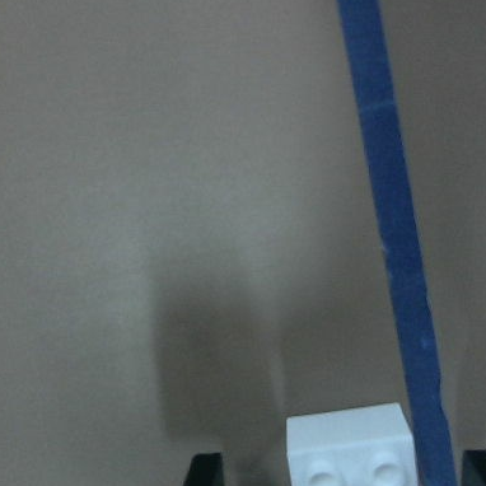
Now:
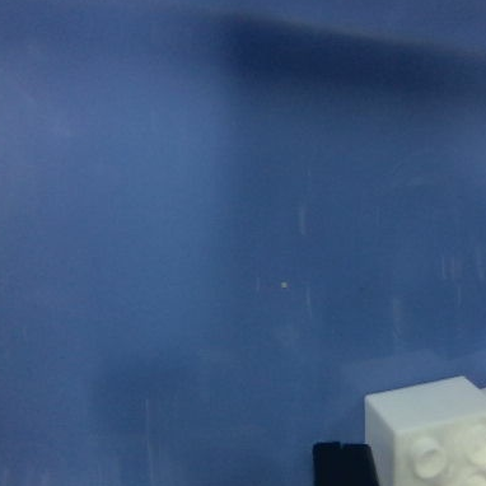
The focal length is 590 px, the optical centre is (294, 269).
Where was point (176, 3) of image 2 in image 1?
out of view
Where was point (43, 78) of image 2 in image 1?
out of view
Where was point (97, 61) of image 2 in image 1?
out of view
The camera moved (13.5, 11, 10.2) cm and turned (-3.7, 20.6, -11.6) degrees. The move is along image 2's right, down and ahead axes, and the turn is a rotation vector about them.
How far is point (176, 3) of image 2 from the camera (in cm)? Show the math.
Same point in image 1: out of view, so can't triangulate
Depth: about 12.0 cm
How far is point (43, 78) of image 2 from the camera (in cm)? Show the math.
Same point in image 1: out of view, so can't triangulate
Depth: about 11.9 cm
